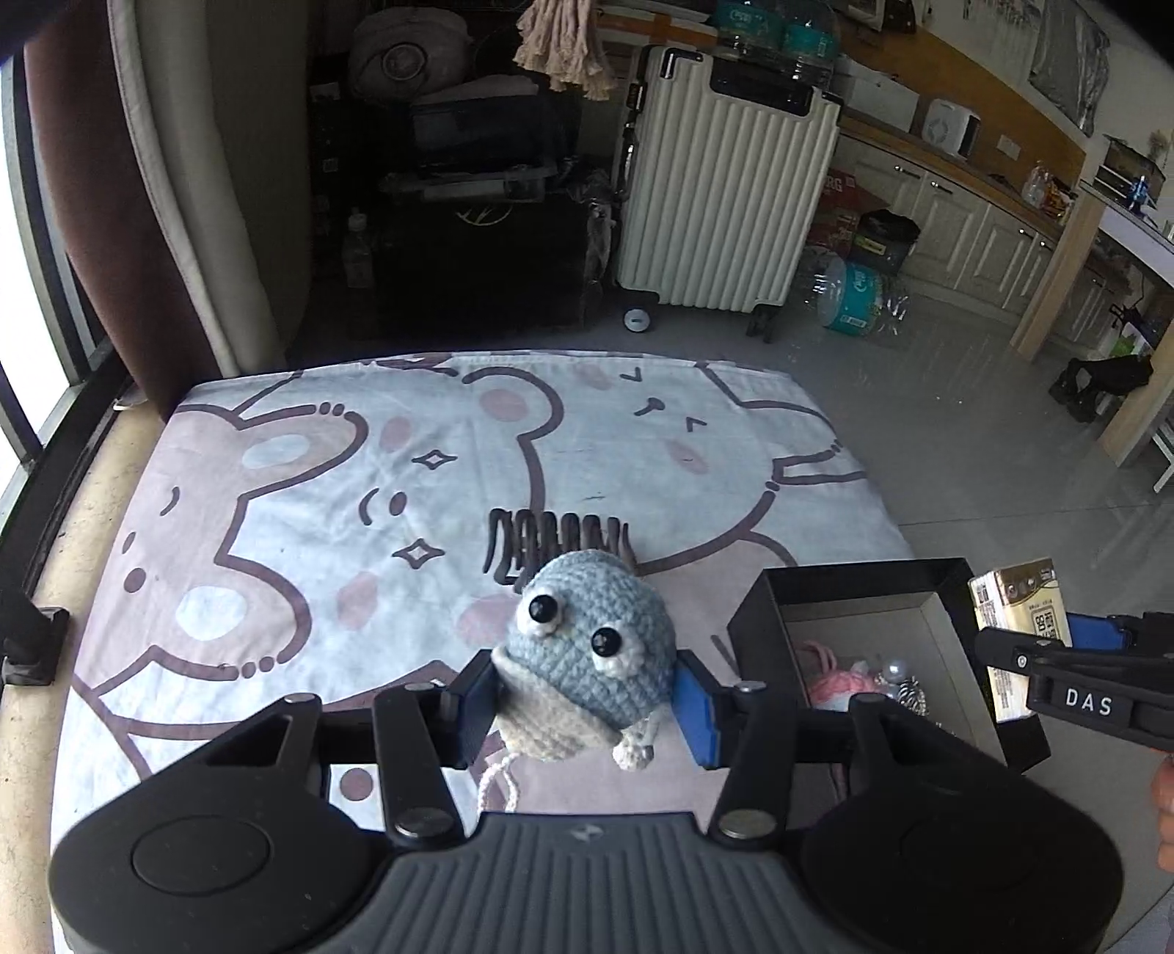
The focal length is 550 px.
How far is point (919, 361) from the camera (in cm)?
113.5
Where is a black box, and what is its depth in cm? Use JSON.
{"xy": [915, 601], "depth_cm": 40.0}
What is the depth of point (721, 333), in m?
1.019
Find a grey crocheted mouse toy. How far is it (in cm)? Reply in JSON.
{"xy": [585, 660], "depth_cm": 12.9}
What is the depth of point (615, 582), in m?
0.139
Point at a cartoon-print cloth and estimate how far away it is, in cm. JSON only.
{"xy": [299, 541], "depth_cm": 37.7}
